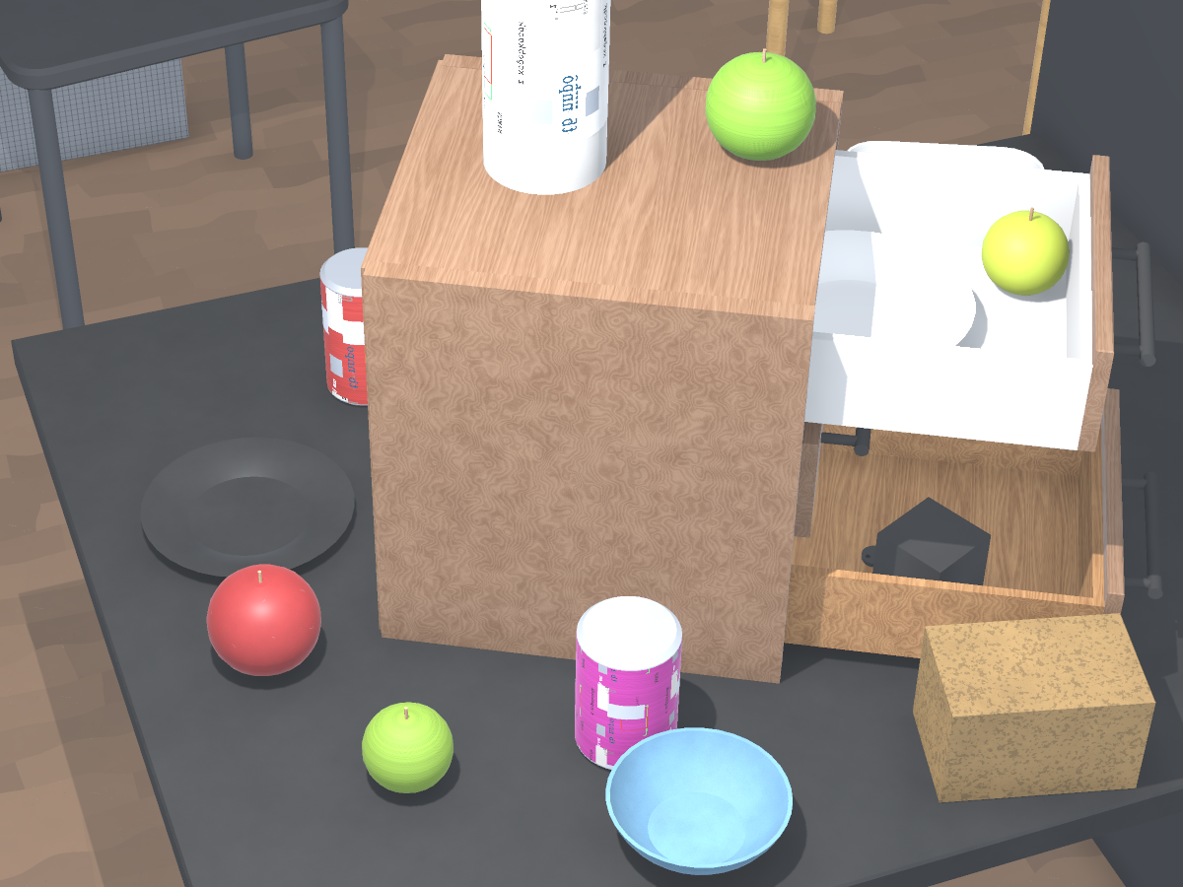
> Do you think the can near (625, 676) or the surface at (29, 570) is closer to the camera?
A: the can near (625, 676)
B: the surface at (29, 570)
A
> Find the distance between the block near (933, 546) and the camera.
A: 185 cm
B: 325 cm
A
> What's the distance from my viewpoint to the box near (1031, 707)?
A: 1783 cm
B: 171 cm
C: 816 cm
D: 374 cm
B
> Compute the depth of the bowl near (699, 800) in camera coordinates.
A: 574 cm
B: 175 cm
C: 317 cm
B
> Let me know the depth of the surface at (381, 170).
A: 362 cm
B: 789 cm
A
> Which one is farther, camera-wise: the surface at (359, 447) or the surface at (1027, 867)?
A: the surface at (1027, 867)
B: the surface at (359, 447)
A
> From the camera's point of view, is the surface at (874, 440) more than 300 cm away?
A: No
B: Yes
A
